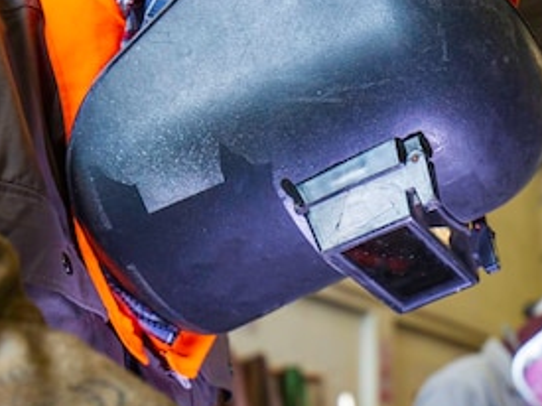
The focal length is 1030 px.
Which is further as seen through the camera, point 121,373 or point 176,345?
point 176,345

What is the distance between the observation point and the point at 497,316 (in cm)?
863

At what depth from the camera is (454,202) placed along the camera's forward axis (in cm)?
110

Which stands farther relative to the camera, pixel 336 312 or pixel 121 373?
pixel 336 312

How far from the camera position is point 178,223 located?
3.59 ft

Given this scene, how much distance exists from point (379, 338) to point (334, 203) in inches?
218

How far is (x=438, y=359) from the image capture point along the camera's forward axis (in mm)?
7702

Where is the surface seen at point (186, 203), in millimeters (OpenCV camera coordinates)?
(-86, 2, 1074)

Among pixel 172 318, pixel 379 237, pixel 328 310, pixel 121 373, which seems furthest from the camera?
pixel 328 310

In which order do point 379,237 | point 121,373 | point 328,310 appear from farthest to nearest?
point 328,310 > point 379,237 > point 121,373

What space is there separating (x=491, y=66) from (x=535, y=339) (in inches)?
93.9

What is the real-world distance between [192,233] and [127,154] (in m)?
0.11

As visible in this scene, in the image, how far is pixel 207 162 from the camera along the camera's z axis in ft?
3.42

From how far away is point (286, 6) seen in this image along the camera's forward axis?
976 mm

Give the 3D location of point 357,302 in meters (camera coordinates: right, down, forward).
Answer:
(0.53, 0.61, 6.26)

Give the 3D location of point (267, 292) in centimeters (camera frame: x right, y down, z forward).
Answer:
(0, 10, 118)

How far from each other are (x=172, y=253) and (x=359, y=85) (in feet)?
0.95

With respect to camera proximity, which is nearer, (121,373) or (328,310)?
(121,373)

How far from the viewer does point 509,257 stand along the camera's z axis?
8.57 metres

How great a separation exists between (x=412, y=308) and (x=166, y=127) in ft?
1.07

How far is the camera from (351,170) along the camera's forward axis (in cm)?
99

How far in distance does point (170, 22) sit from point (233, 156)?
14 centimetres

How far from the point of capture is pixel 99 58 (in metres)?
1.11
